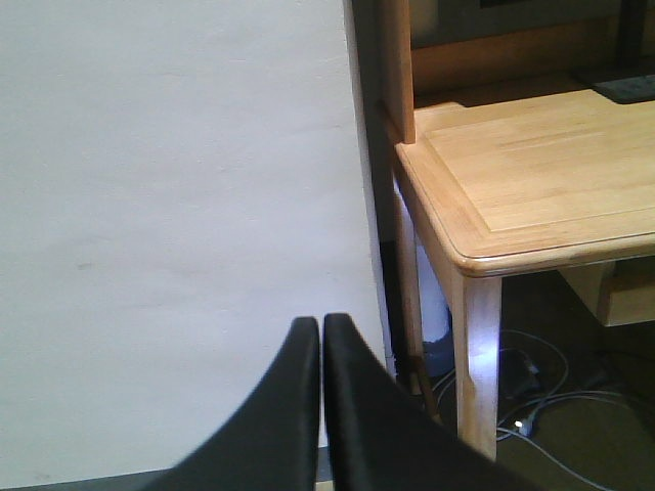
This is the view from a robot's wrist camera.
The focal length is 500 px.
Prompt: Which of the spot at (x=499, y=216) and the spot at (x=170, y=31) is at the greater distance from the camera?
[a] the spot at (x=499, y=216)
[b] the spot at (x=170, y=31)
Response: b

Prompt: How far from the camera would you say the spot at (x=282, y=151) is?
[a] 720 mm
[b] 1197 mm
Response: a

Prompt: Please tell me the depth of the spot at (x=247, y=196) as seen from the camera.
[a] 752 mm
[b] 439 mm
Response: a

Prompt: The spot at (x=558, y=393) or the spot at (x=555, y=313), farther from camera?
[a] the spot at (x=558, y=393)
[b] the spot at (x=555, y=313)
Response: b

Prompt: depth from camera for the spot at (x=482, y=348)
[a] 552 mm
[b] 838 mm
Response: a

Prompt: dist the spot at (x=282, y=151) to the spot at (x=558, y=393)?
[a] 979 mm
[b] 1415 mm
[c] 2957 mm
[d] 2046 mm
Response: a

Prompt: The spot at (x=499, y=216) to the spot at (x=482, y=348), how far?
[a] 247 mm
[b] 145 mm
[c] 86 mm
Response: b

